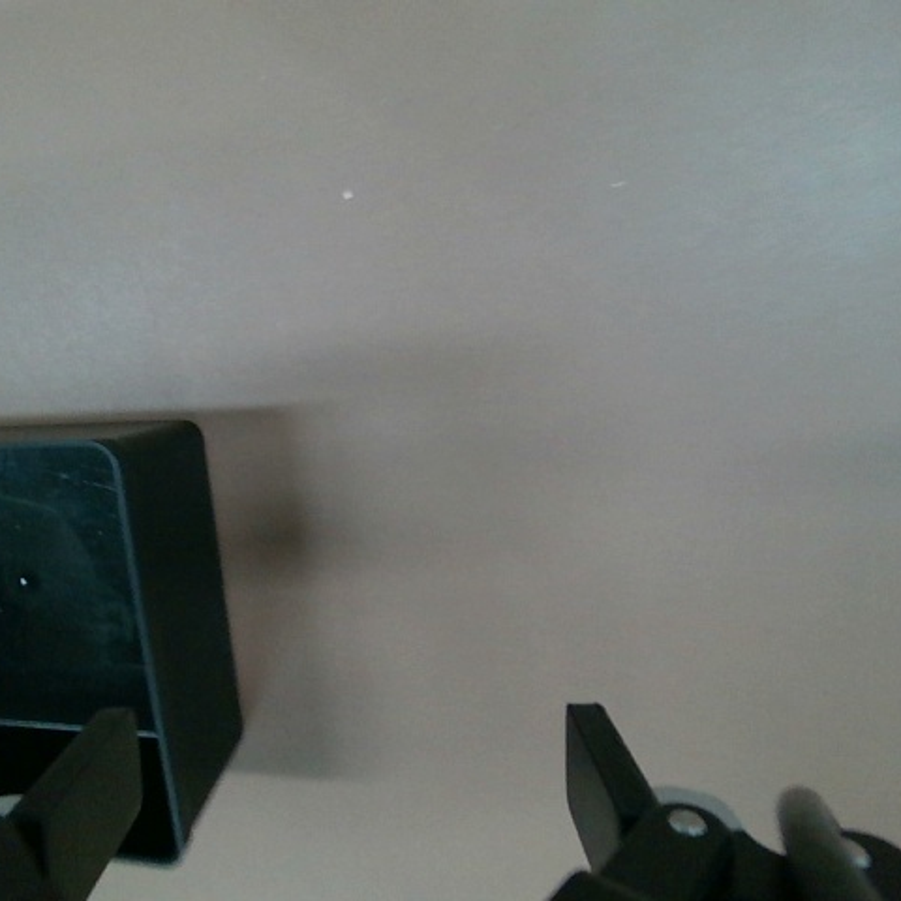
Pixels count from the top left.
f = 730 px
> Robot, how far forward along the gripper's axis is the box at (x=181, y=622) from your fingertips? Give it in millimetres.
about 220 mm
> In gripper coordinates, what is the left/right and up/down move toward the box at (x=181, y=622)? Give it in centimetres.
10.5 cm left, 5.6 cm down
